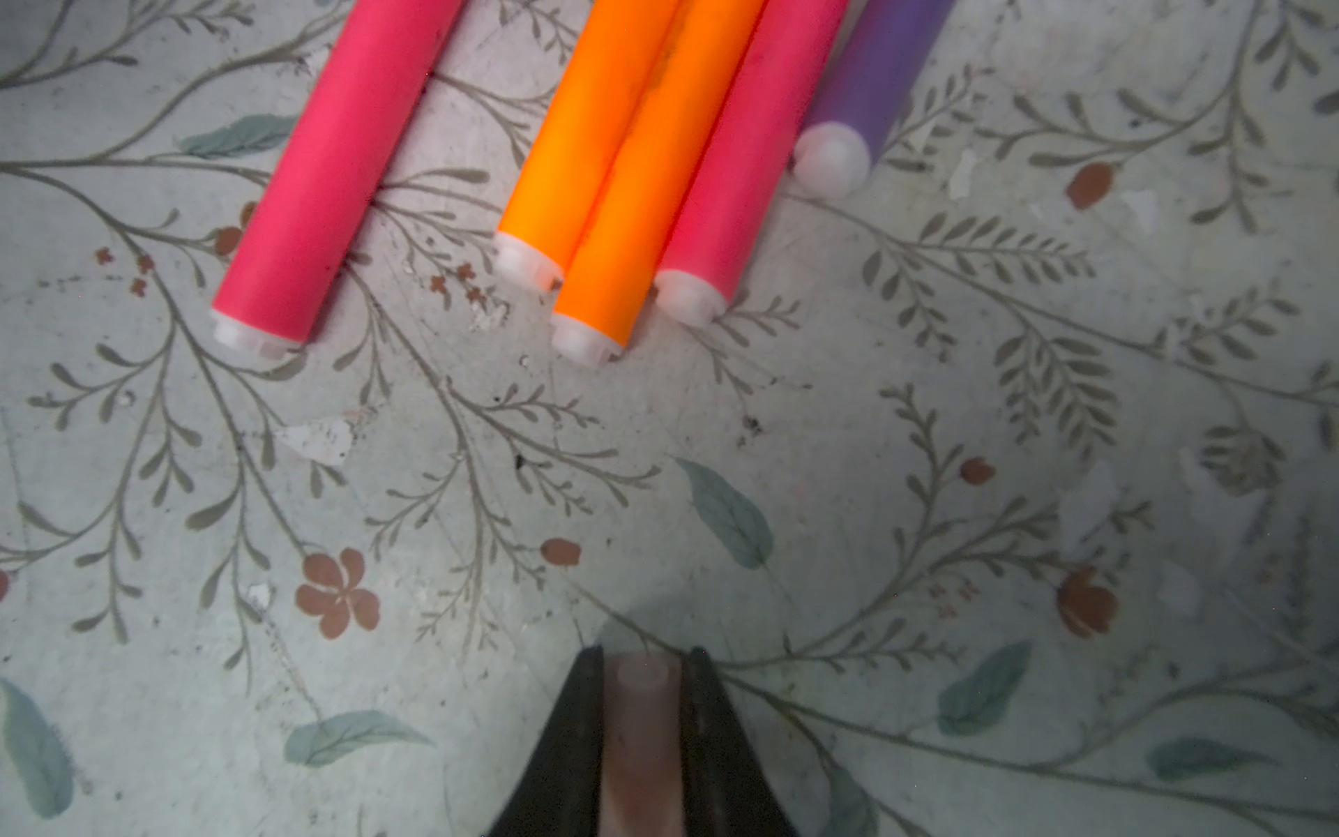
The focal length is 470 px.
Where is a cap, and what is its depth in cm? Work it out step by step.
Location: (834, 164)
Opposite edges: (803, 132), (858, 187)
Apparent size = sqrt((858 - 803)^2 + (187 - 132)^2) = 78 px
Actual size ≈ 1.4 cm
Depth = focal length * actual size / apparent size = 470 * 1.4 / 78 = 8.4 cm
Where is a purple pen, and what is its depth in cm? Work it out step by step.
Location: (858, 106)
Opposite edges: (832, 69), (903, 107)
Apparent size = sqrt((903 - 832)^2 + (107 - 69)^2) = 81 px
Actual size ≈ 1.5 cm
Depth = focal length * actual size / apparent size = 470 * 1.5 / 81 = 8.7 cm
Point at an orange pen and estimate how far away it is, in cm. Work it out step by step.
Location: (611, 274)
Opposite edges: (615, 158), (688, 188)
Apparent size = sqrt((688 - 615)^2 + (188 - 158)^2) = 79 px
Actual size ≈ 1.4 cm
Depth = focal length * actual size / apparent size = 470 * 1.4 / 79 = 8.3 cm
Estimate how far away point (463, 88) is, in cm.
10.2
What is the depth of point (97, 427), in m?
0.10
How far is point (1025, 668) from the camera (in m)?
0.09
